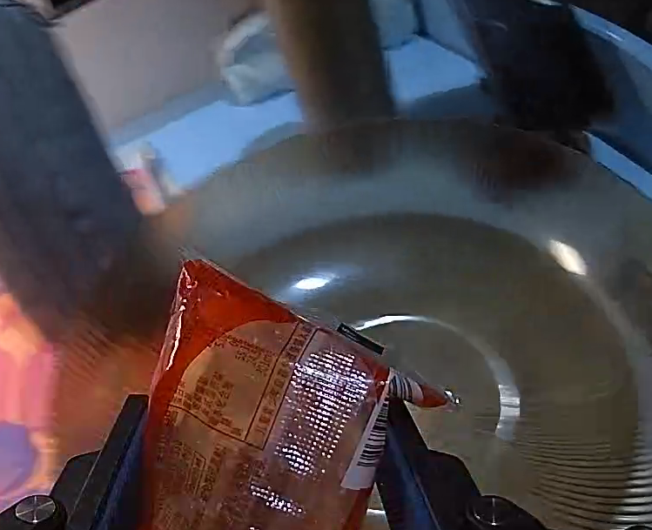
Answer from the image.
Operator: pixel (447, 177) further than 20 cm from cam
Options: No | Yes
Robot: Yes
Operator: Where along the depth axis is pixel (202, 138), counting from the camera?
Options: 10.6 cm | 22.3 cm | 46.7 cm
Robot: 46.7 cm
Operator: Checking: how far is pixel (319, 30) from pixel (199, 453)?
Options: 16.4 cm | 26.6 cm | 43.2 cm
Robot: 26.6 cm
Operator: Pixel (247, 50) and pixel (284, 368): which of them is farther from the lens?
Options: pixel (247, 50) | pixel (284, 368)
Robot: pixel (247, 50)
Operator: Estimate depth: pixel (199, 453).
Options: 9.4 cm | 14.4 cm
Robot: 9.4 cm
